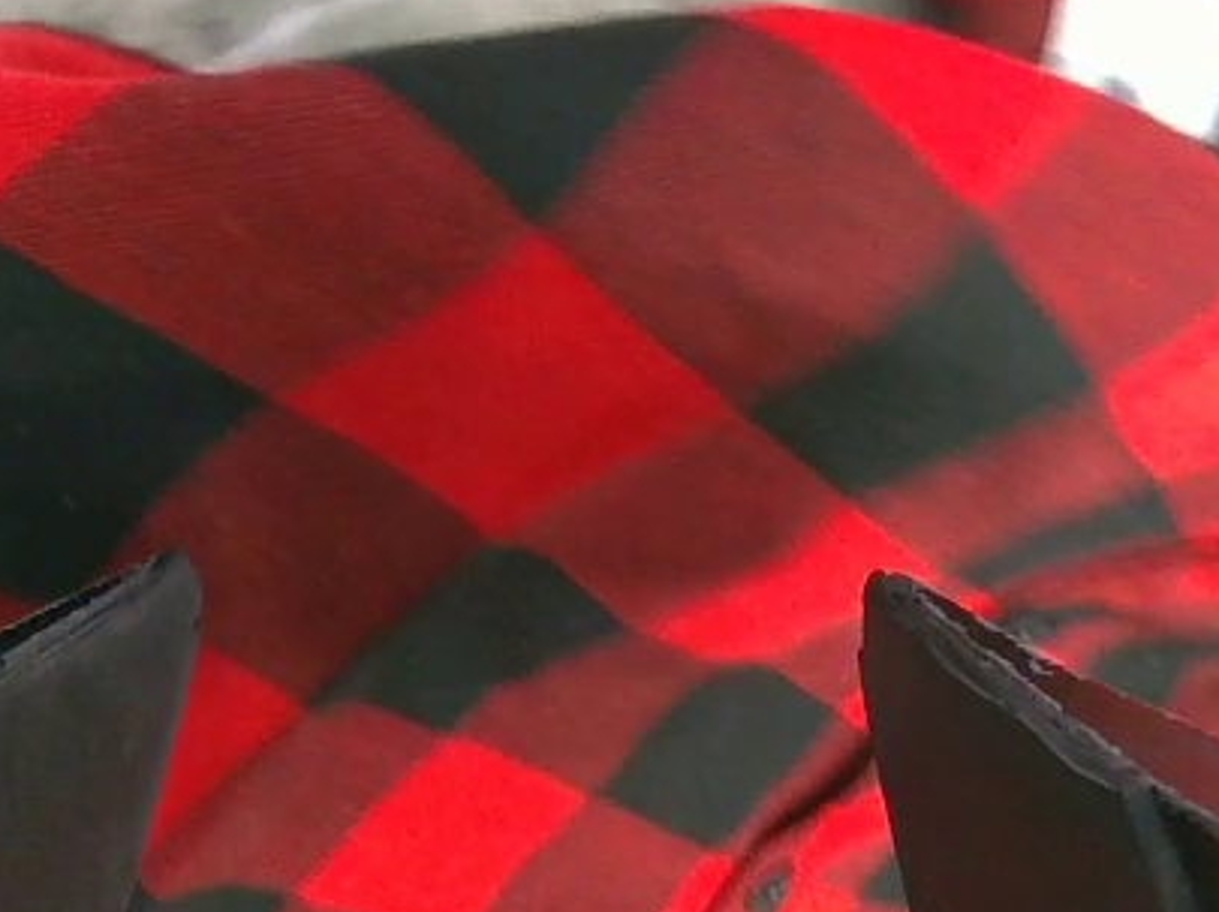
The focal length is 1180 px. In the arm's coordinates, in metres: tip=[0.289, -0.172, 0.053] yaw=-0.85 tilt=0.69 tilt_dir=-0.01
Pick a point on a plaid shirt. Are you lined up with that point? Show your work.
Plaid shirt: at (465, 895)
Going straight down, the gripper lands at: (438, 507)
Error right in the image: about 0.008 m
Error up in the image: about -0.087 m
Image right, in the arm's axes = (cos(yaw), sin(yaw)) = (cos(-0.85), sin(-0.85)) = (0.660, -0.751)
Image up, in the arm's axes = (-sin(yaw), cos(yaw)) = (0.751, 0.660)
Move = error right * image right + error up * image up = 0.008 * (0.660, -0.751) + (-0.087) * (0.751, 0.660) = (-0.060, -0.063) m
New position = tip + move = (0.289, -0.172) + (-0.060, -0.063) = (0.229, -0.235) m
Length of the move = sqrt((-0.060)^2 + (-0.063)^2) = 0.087 m
Lined up (within 0.02 m)? 0.087 >= 0.02, so no
